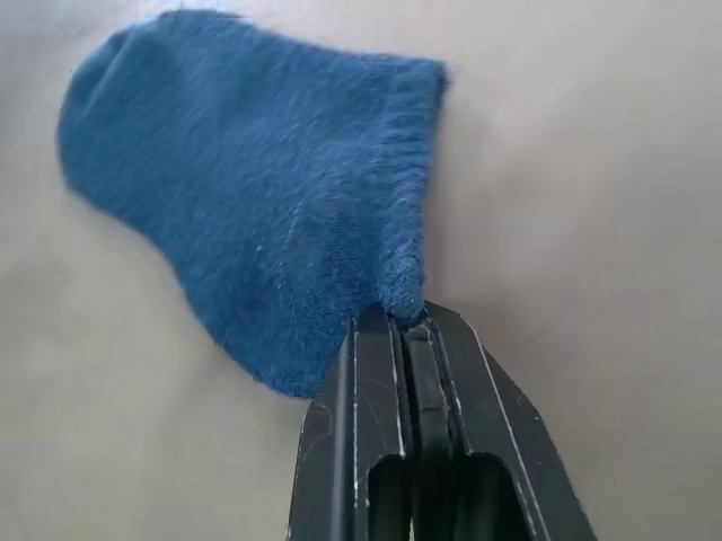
### Distance of the spot at (677, 214) relative to the spot at (134, 438)?
(A) 0.142 metres
(B) 0.077 metres
(A)

### Tell me the distance from the camera to the spot at (539, 109).
(A) 0.107 metres
(B) 0.068 metres
(A)

### So which is further, the spot at (387, 276) or the spot at (134, 438)?
(A) the spot at (134, 438)
(B) the spot at (387, 276)
(A)

### How far into the scene is the spot at (657, 135), counting from the camera?
(A) 0.047 metres
(B) 0.098 metres
(C) 0.022 metres
(D) 0.011 metres
(B)

### How far is the spot at (677, 214) from where the picture was taken?
(A) 0.091 metres
(B) 0.155 metres
(C) 0.032 metres
(D) 0.054 metres
(A)

### Give me the range from the camera to the spot at (616, 317).
(A) 0.125 metres
(B) 0.044 metres
(C) 0.062 metres
(D) 0.088 metres
(D)

### What's the depth to the spot at (570, 383)?
(A) 0.123 metres
(B) 0.086 metres
(B)

